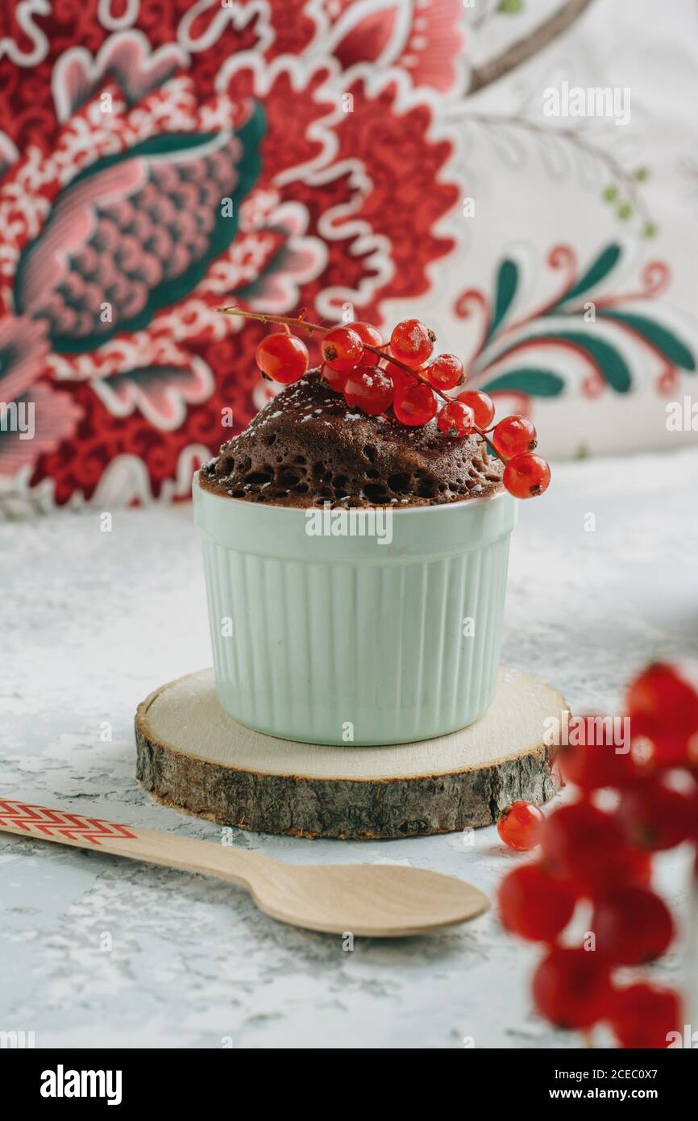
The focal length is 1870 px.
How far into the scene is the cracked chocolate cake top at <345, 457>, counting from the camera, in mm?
Approximately 513 millimeters.
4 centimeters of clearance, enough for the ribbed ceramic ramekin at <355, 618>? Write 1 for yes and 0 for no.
0
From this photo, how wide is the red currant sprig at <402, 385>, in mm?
28 millimeters, roughly.
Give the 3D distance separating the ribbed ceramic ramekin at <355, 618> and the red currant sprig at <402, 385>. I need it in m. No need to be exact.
Approximately 0.07 meters.
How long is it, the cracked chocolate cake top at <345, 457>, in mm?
About 78 millimeters.
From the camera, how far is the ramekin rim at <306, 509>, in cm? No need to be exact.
Close to 51 centimeters.
